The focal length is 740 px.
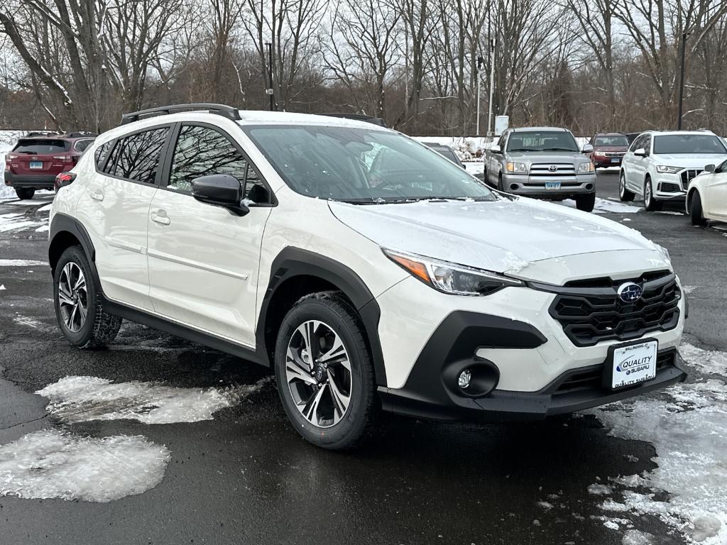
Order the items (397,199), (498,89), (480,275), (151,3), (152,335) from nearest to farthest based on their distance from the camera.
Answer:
(480,275) → (397,199) → (152,335) → (151,3) → (498,89)

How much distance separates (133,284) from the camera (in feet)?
16.0

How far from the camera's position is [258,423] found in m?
4.09

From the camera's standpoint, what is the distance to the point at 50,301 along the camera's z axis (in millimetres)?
7242

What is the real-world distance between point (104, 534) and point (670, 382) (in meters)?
2.65

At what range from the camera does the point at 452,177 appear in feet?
15.9

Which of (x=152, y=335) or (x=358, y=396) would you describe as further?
(x=152, y=335)

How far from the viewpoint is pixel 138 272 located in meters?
4.81

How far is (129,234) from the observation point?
486cm

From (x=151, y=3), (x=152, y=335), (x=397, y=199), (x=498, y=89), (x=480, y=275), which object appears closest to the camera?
(x=480, y=275)

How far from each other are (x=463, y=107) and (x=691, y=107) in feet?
51.4

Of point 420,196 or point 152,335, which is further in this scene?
point 152,335

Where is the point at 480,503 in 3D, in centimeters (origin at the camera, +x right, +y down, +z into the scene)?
(51, 100, 320)

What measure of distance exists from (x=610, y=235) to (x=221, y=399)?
7.94ft

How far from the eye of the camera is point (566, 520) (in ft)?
10.0

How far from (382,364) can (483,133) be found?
2013 inches

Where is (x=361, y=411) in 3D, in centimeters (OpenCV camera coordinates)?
(-1, 64, 342)

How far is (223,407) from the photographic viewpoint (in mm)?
4320

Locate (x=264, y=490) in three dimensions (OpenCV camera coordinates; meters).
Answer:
(-0.45, 0.98, 3.33)

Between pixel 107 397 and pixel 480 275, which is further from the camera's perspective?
pixel 107 397

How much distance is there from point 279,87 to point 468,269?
2025 inches

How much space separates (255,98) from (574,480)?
57.1 meters

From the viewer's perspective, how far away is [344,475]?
3.45 metres
